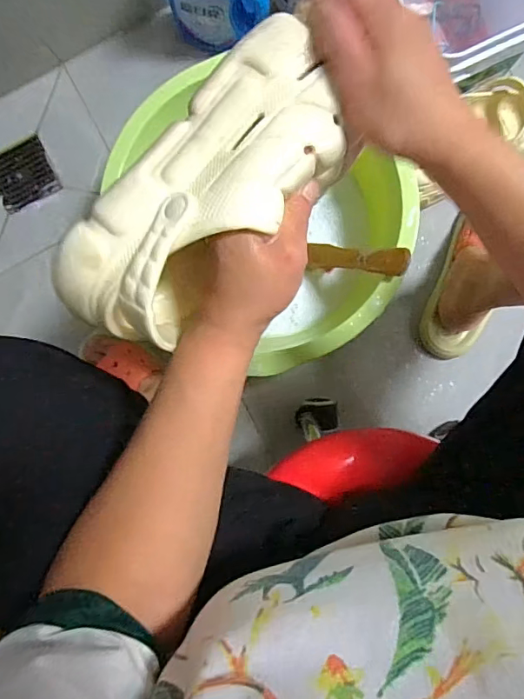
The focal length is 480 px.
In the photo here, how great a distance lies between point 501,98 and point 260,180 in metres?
0.581

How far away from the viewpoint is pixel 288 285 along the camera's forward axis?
296mm

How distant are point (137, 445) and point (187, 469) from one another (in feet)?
0.111

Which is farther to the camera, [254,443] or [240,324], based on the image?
[254,443]

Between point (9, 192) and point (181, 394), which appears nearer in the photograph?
point (181, 394)

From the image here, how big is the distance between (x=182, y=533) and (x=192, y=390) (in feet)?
0.277

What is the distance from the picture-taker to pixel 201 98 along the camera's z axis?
0.954 ft

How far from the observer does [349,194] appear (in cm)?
67.2

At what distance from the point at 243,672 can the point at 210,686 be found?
1.5 cm

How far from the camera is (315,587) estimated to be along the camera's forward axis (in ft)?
0.850

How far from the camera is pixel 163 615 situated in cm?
29.1

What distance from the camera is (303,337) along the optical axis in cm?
68.4

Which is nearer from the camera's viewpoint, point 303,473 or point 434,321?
point 303,473

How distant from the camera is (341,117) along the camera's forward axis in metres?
0.279

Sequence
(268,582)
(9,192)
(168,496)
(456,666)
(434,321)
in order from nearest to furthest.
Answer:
1. (456,666)
2. (268,582)
3. (168,496)
4. (434,321)
5. (9,192)

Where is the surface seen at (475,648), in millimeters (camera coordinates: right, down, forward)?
(89, 124, 206)

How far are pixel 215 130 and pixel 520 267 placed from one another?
0.198m

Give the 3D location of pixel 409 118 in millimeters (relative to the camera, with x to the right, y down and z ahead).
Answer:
(83, -129, 257)

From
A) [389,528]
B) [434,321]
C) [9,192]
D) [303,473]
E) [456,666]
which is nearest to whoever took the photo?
[456,666]

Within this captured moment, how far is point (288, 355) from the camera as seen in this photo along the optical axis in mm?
560

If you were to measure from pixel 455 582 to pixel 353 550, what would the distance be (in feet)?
0.195

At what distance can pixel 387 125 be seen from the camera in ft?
0.863

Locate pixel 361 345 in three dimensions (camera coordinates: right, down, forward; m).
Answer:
(0.150, -0.007, 0.713)
